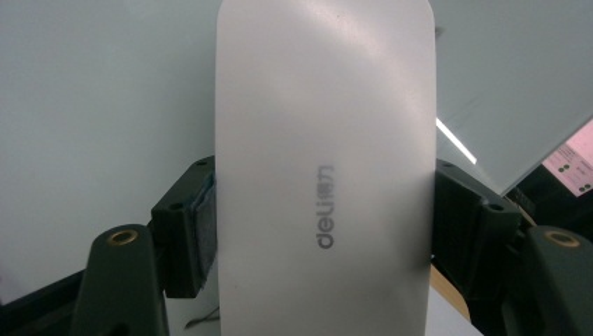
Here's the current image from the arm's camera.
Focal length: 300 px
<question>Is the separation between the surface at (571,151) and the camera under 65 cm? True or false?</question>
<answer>false</answer>
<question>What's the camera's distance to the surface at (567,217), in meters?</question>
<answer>1.685 m</answer>
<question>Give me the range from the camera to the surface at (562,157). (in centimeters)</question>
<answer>130.0 cm</answer>
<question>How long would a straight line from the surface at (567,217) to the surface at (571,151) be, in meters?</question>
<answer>0.631 m</answer>
